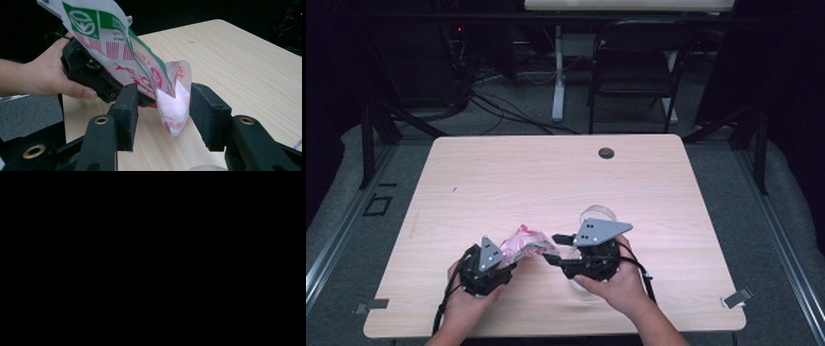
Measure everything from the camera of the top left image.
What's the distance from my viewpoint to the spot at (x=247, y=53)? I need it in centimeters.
I'd say 43.3 centimeters.

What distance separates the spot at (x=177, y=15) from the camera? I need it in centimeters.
Approximately 137.4 centimeters.

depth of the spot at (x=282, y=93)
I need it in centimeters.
Around 32.3 centimeters.

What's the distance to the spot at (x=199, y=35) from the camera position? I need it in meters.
Maybe 0.512 meters.

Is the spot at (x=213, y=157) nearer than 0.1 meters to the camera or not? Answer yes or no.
no

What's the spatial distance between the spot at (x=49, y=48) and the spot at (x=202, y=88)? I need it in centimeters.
Around 21.4 centimeters.

